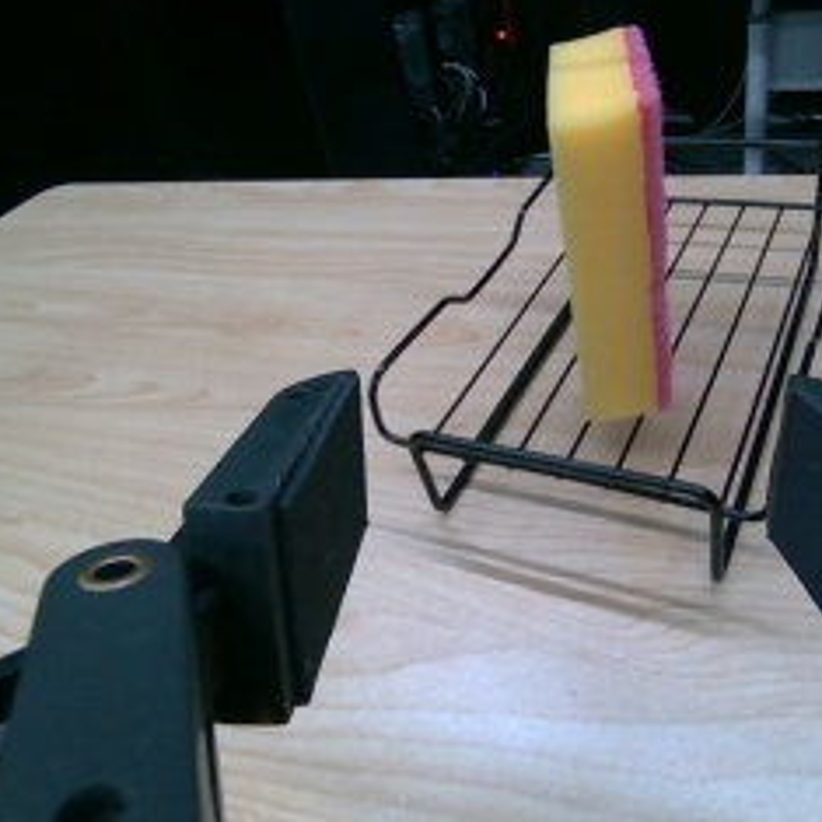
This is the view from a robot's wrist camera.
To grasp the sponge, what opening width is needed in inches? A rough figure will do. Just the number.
1

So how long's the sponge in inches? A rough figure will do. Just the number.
5

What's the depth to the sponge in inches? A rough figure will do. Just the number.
8

